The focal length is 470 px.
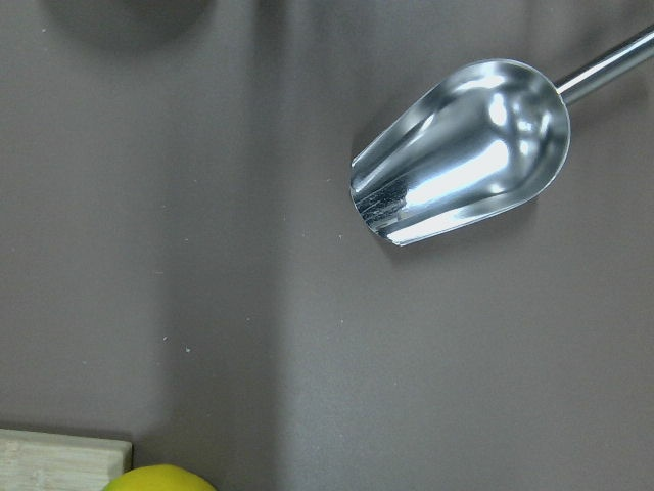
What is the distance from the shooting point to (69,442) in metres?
0.350

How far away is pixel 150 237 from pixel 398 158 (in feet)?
0.634

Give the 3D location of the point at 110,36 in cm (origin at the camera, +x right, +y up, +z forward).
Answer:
(-16.3, 15.5, 35.3)

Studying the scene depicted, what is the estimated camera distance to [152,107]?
0.354 m

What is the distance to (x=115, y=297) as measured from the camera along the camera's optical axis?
35.9cm

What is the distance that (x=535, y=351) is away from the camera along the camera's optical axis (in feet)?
1.169

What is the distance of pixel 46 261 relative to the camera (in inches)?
14.13

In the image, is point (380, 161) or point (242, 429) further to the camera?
point (242, 429)

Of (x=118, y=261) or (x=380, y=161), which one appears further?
(x=118, y=261)

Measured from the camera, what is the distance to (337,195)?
354mm

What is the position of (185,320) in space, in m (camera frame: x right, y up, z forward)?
(-0.108, -0.058, 0.359)

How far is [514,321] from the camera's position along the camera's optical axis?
356mm

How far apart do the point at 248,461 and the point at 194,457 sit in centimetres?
4.2

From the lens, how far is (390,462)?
1.182 ft

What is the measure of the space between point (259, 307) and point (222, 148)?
0.402 ft

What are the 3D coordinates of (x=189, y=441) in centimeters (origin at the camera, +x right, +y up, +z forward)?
(-10.6, -15.1, 36.2)

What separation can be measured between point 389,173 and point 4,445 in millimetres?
346

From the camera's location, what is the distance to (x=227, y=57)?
0.352 metres

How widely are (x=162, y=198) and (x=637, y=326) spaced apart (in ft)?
1.213

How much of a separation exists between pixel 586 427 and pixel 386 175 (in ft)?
0.799
